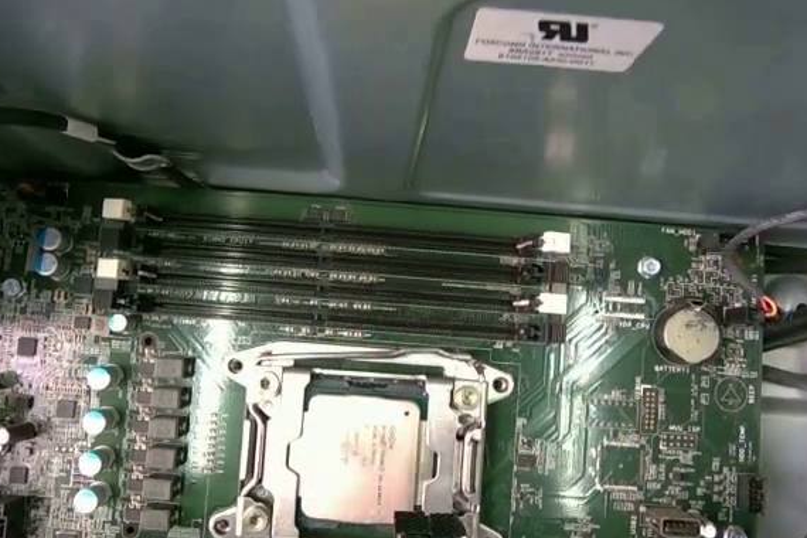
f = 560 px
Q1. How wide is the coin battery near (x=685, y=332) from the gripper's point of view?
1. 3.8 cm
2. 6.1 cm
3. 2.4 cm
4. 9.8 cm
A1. 3.

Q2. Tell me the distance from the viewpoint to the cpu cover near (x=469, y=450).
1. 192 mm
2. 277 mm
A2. 1.

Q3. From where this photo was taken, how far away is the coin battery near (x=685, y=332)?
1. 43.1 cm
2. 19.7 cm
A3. 2.

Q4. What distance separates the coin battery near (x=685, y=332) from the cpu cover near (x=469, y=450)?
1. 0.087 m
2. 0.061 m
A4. 1.

